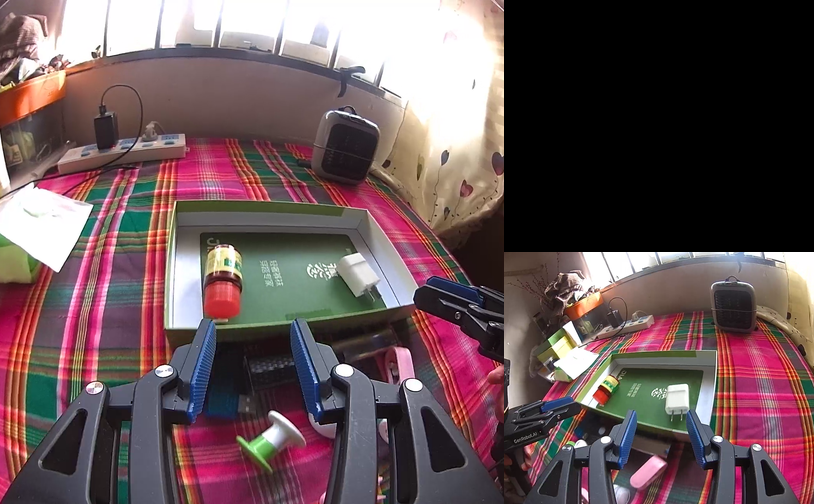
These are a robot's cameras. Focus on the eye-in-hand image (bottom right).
Length of the straight line joining the red cap at (x=601, y=397) and the shallow green box at (x=713, y=381) (centimetres)? Number only. Answer: 20.1
Could you check which is nearer to the camera, the white plug adapter at (x=677, y=398) or the red cap at (x=601, y=397)? Answer: white plug adapter
For the pink case at (x=649, y=471) and the spot at (x=686, y=282), whose distance to the camera is larger? Answer: spot at (x=686, y=282)
